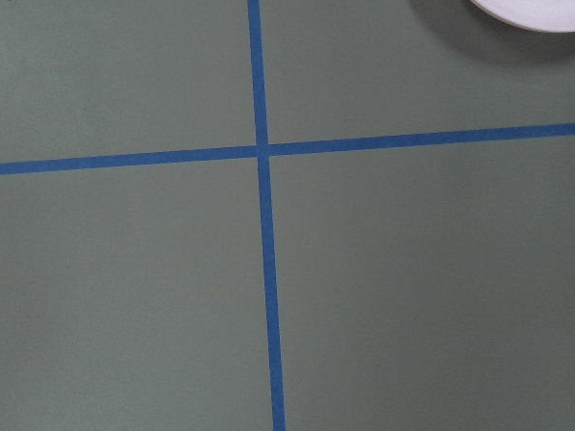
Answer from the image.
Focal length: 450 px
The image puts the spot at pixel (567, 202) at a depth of 14.2in.
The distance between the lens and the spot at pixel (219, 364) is 14.7in.
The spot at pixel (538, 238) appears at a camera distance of 14.2in.
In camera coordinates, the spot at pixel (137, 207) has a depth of 15.2in.
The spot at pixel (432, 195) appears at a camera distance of 14.5in.
